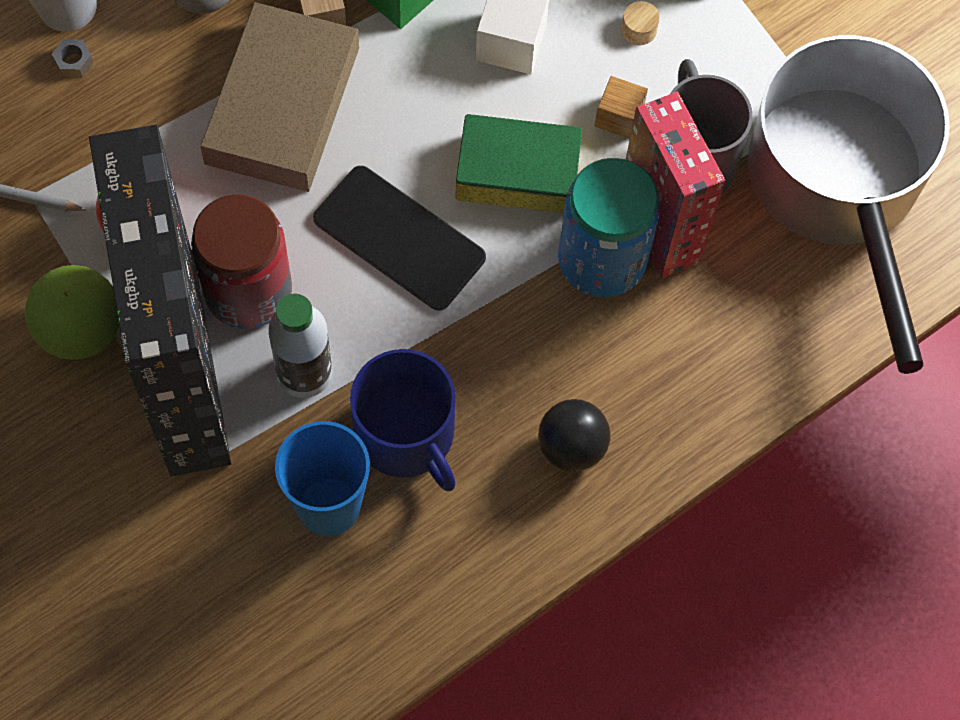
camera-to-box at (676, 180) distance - 1.7m
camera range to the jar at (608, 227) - 1.7m
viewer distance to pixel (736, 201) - 1.8m
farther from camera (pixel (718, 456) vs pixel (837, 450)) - pixel (837, 450)
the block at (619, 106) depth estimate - 1.8m
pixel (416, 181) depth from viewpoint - 1.8m
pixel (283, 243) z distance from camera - 1.7m
